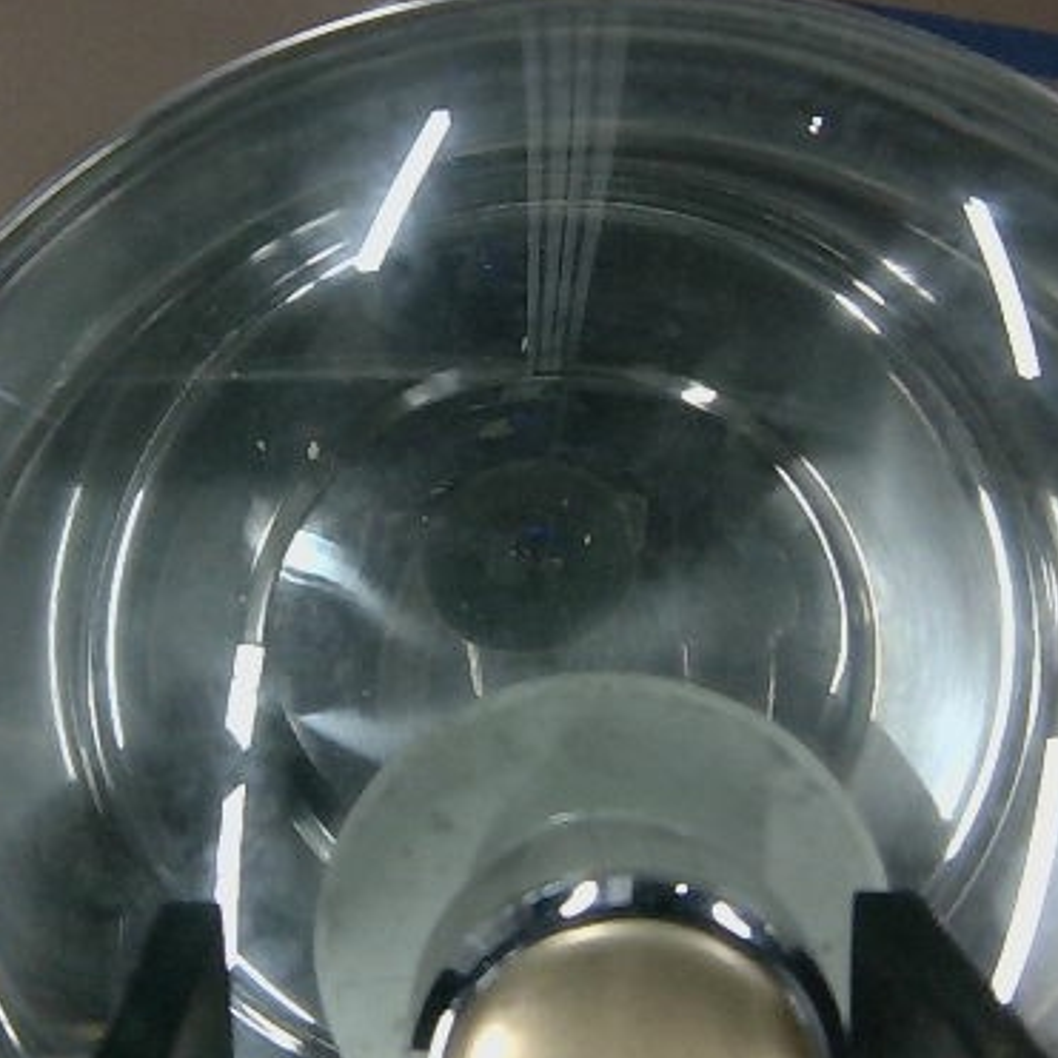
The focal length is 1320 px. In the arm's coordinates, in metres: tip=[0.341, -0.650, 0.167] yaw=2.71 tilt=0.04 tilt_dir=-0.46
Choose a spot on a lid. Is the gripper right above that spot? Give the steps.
Lid: pixel (985, 414)
Going straight down, the gripper lands at: (537, 956)
Gap right in the picture ≈ 0.079 m
Gap up in the picture ≈ 0.061 m
Picture right, in the arm's axes = (cos(yaw), sin(yaw)) = (cos(2.71), sin(2.71)) = (-0.908, 0.418)
Picture up, in the arm's axes = (-sin(yaw), cos(yaw)) = (-0.418, -0.908)
Move = gap right × picture right + gap up × picture up = 0.079 × (-0.908, 0.418) + 0.061 × (-0.418, -0.908) = (-0.097, -0.022) m
Target = tip + move = (0.341, -0.650) + (-0.097, -0.022) = (0.244, -0.672) m
Length of the move = √((-0.097)² + (-0.022)²) = 0.099 m
Lined up (within 0.02 m)? 0.099 ≥ 0.02, so no
